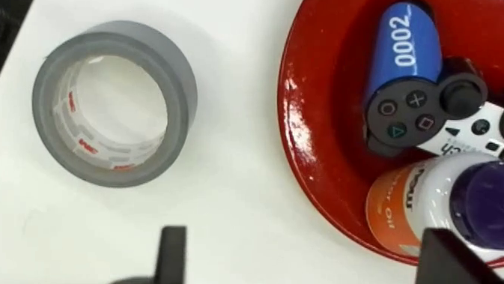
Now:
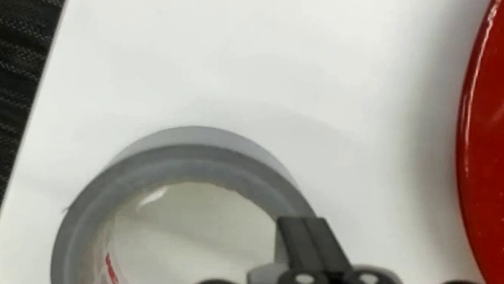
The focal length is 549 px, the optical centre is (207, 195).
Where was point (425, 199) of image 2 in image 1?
[271, 98]
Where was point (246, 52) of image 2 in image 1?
out of view
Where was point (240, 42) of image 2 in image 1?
out of view
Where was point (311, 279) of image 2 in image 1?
on the gripper
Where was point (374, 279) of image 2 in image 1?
on the gripper
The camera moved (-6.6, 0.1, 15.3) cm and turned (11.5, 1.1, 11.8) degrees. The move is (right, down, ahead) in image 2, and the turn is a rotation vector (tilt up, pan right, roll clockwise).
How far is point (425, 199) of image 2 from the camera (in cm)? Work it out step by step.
Same point in image 1: (271, 98)
Lens distortion: small
Corrected for the turn = (271, 98) rotated by (-11.5, -1.1, -11.8) degrees = (250, 199)
Disparity in x = 250 - 425 = -175 px
Pixels from centre = 250 - 207 = 43 px
Depth = (focal length · move right - pixels from centre · move ahead) / disparity = (549 · (-6.6) - 43 · 15.3) / (-175) = (-3623.4 - 657.9) / (-175) = -4281.3 / (-175) = 24.5 cm
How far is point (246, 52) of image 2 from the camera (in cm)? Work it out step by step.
Same point in image 1: out of view, so can't triangulate
Depth ≈ 22.9 cm
